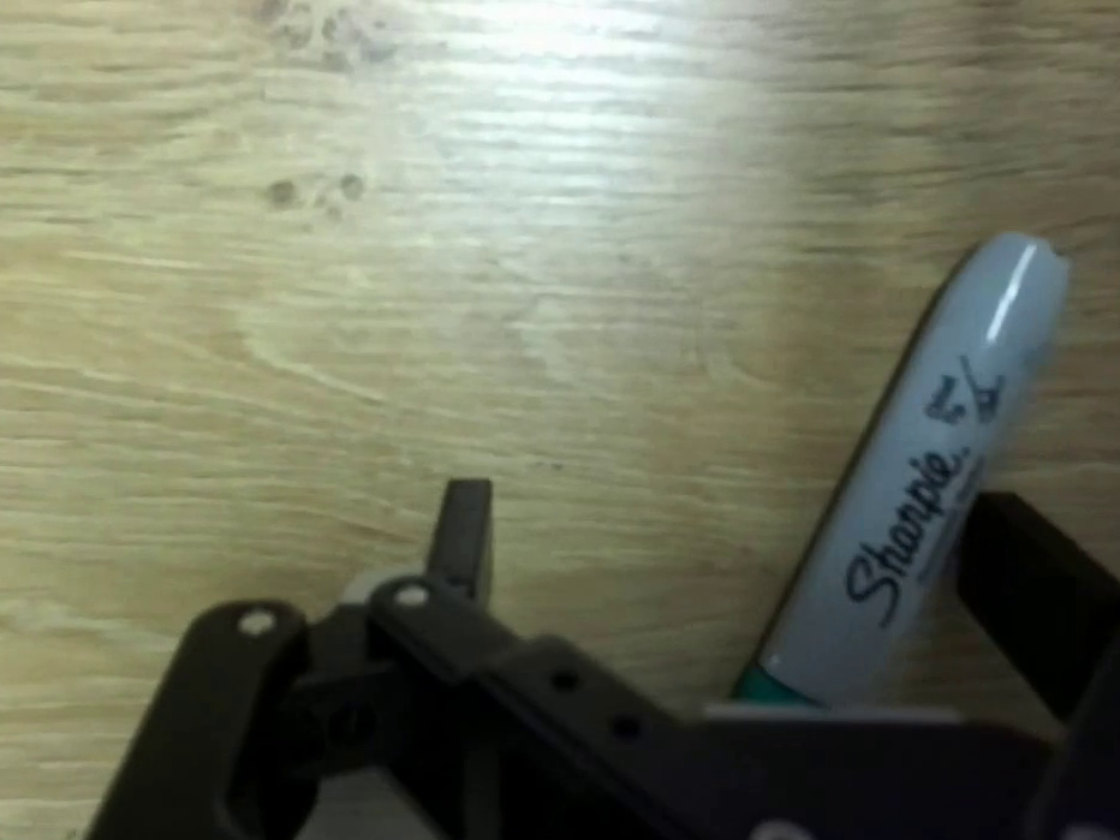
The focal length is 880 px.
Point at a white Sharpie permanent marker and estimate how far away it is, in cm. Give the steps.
Position in the image: (887, 532)
Opposite edges: (859, 453), (967, 508)
Size in pixels = √((967 − 859)² + (508 − 453)²) = 121 px
True size ≈ 2.0 cm
Depth = focal length × true size / size in pixels = 880 × 2.0 / 121 = 14.5 cm
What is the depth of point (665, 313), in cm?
15.4
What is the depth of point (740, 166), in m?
0.15
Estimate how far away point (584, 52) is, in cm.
14.8
